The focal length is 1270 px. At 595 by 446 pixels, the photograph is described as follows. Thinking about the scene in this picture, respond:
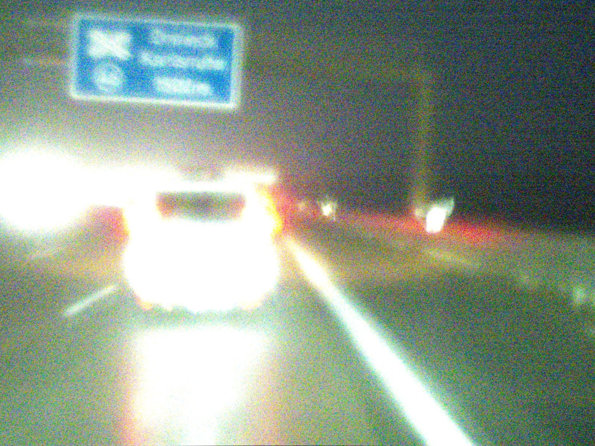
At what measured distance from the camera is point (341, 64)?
151ft

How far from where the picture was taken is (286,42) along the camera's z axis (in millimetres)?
46121

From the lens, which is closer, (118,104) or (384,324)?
(384,324)

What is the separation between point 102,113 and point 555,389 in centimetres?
3674

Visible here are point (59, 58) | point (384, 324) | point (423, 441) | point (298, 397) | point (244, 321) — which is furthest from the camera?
point (59, 58)

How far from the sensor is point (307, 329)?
49.1ft

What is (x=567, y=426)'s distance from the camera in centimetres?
895

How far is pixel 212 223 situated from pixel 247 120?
1238 inches

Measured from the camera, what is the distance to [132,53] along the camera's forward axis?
45759mm

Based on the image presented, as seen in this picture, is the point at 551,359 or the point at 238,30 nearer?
the point at 551,359

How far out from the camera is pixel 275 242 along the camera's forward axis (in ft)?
48.7

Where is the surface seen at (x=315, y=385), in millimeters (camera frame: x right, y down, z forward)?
(148, 1365, 10761)

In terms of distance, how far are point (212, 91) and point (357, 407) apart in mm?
36969

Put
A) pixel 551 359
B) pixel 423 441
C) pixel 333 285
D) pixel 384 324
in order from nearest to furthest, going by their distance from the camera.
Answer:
pixel 423 441 → pixel 551 359 → pixel 384 324 → pixel 333 285

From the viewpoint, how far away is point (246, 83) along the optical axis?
45822 millimetres

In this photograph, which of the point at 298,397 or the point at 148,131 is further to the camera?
the point at 148,131

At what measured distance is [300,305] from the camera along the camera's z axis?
14567mm

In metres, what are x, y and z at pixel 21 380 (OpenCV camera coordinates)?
(-2.35, 1.33, 10.79)

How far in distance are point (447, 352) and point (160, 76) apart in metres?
34.0

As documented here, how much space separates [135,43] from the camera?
45.8m

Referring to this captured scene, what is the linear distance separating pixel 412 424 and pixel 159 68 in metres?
38.0

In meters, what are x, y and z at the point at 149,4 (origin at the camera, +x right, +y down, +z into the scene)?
(-5.31, -7.80, 45.64)

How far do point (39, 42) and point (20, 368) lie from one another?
35935mm
